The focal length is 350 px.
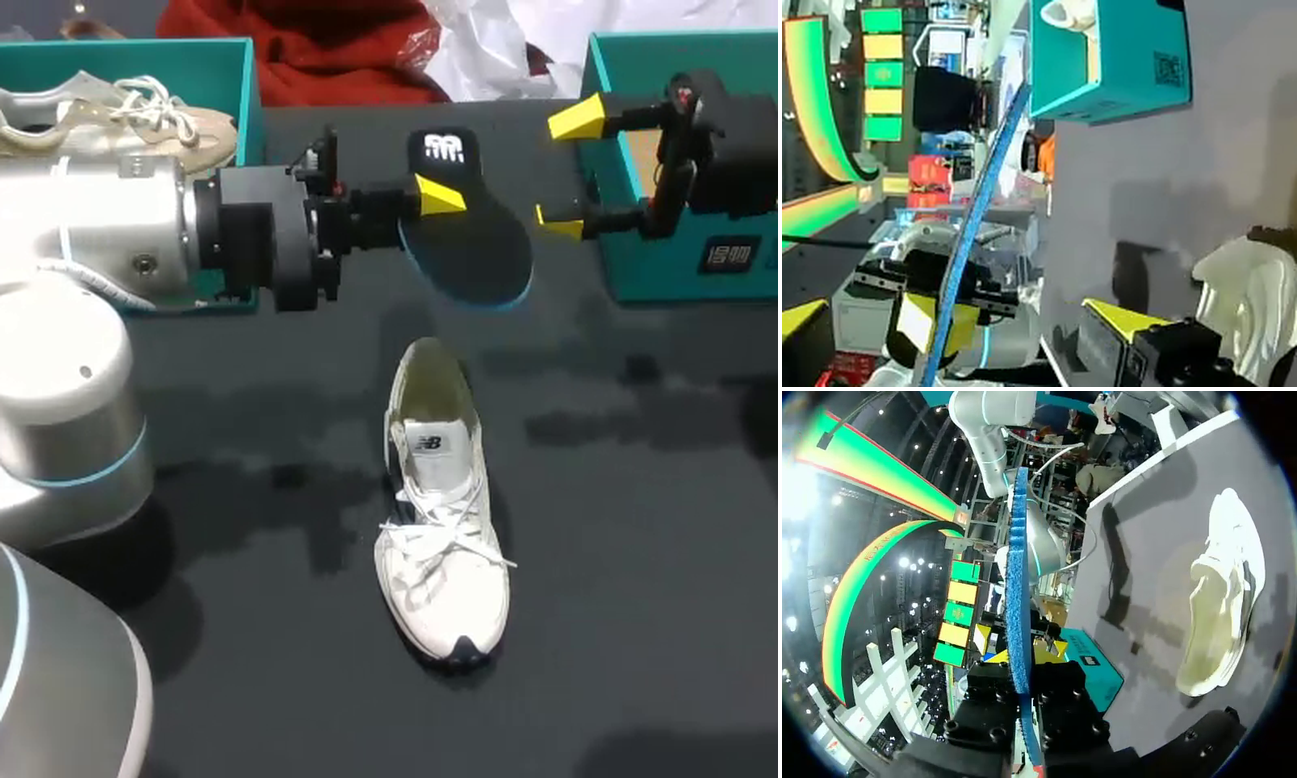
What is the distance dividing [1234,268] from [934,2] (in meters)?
8.80

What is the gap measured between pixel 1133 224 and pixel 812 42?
314.64 inches

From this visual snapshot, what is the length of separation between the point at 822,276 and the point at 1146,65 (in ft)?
26.87

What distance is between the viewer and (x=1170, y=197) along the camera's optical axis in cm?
48.6

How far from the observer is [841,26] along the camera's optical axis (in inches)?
276.53

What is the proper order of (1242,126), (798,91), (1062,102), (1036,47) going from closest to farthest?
(1242,126), (1062,102), (1036,47), (798,91)

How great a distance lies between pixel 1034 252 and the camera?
3.31m

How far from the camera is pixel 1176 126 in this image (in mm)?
471

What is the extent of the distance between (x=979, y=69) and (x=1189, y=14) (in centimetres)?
785.4

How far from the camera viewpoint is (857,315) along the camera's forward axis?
4.59 m

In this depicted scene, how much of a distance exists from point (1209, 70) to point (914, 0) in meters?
8.73

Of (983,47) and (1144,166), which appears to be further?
(983,47)

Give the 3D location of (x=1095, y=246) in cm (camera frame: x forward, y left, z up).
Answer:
(73.5, -12.0, -11.1)

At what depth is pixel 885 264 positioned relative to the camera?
0.26 m

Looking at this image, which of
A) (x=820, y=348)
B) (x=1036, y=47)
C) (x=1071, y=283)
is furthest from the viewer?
(x=1071, y=283)

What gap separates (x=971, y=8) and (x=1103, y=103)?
8206mm

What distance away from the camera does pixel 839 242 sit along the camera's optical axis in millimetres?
6766

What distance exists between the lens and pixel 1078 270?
81.4cm

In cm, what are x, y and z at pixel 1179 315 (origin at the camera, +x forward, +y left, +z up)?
(43.3, -19.8, -16.0)

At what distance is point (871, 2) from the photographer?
704.9 centimetres

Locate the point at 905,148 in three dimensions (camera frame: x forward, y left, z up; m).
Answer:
(7.874, 3.149, 1.074)

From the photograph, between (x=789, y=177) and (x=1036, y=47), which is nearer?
(x=1036, y=47)
